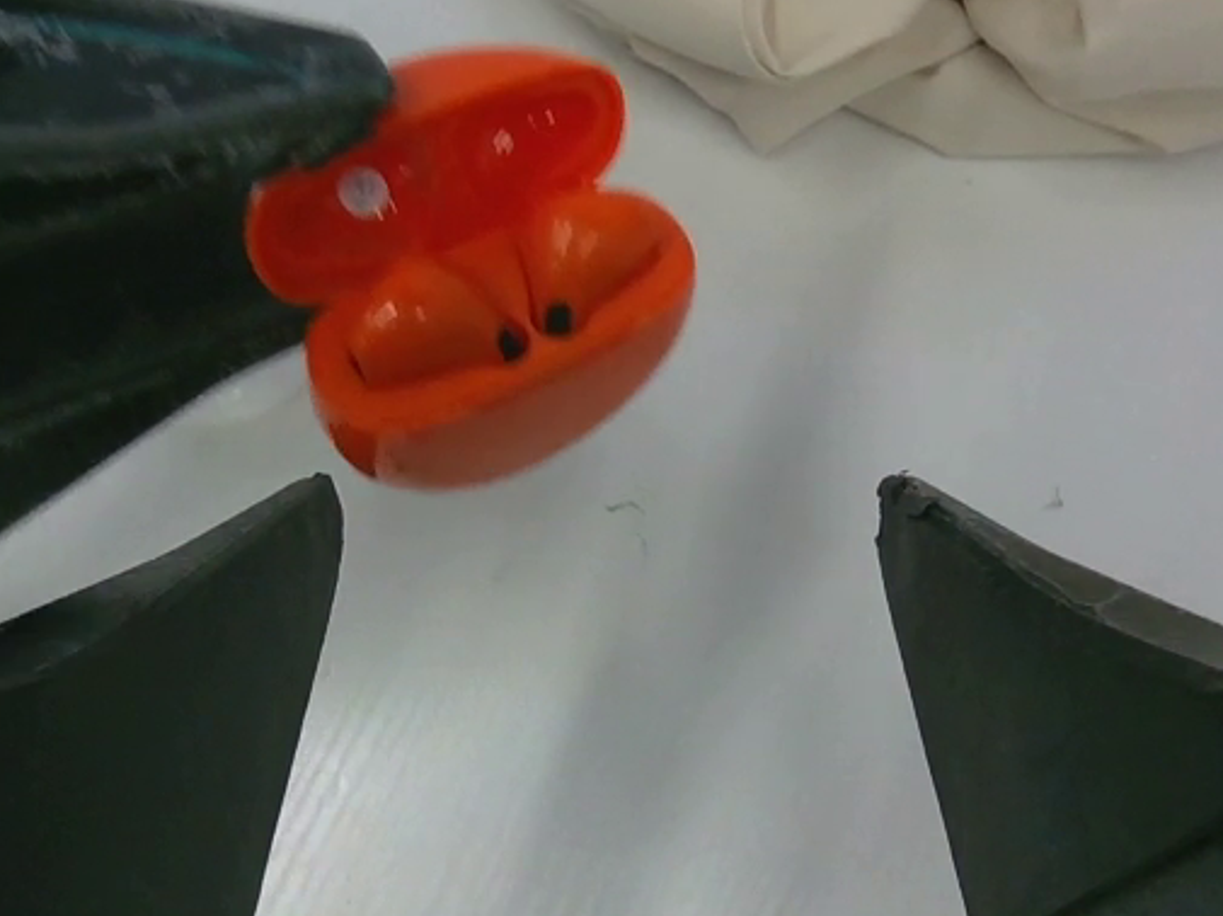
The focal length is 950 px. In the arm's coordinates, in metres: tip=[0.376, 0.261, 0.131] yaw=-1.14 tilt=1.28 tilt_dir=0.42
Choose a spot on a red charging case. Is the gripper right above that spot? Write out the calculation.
Red charging case: at (492, 136)
Where the gripper would land: (608, 495)
Gap right in the image ~ -0.014 m
Gap up in the image ~ 0.024 m
Image right, in the arm's axes = (cos(yaw), sin(yaw)) = (cos(-1.14), sin(-1.14)) = (0.418, -0.909)
Image up, in the arm's axes = (-sin(yaw), cos(yaw)) = (0.909, 0.418)
Move = gap right * image right + gap up * image up = -0.014 * (0.418, -0.909) + 0.024 * (0.909, 0.418) = (0.016, 0.023) m
Goal = tip + move = (0.376, 0.261) + (0.016, 0.023) = (0.392, 0.284) m
Length of the move = sqrt(0.016**2 + 0.023**2) = 0.028 m
Lined up (within 0.02 m)? 0.028 >= 0.02, so no
